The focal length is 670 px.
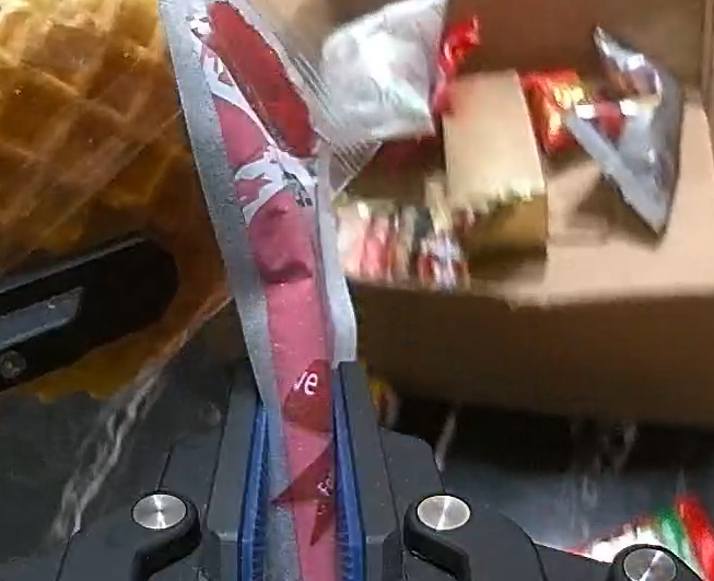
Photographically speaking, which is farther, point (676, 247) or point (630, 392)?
point (676, 247)

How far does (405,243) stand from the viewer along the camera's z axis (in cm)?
27.2

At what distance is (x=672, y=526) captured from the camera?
0.22 m

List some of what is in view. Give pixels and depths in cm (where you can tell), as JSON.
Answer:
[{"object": "clear waffle packet", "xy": [20, 134]}, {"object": "red flat packet", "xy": [698, 549]}, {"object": "slim red snack pouch", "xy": [288, 287], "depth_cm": 10.4}, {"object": "open cardboard box", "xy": [588, 330], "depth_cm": 20.6}]

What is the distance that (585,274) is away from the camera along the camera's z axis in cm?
30.3

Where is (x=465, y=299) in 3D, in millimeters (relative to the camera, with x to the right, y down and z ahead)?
(34, 3, 209)

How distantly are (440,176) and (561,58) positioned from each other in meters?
0.12

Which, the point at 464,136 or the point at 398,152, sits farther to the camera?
the point at 398,152

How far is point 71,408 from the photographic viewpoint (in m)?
0.32

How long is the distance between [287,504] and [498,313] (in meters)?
0.12

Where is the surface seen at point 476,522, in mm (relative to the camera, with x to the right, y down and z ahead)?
(15, 30, 82)

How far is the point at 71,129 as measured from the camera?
106 mm

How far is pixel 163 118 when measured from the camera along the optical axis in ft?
0.38

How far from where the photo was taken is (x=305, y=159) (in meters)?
0.12

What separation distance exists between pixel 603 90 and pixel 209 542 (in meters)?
0.38

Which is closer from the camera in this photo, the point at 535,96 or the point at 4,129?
the point at 4,129

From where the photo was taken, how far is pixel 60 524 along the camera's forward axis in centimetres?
27.5

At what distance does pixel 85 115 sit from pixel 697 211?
0.975 feet
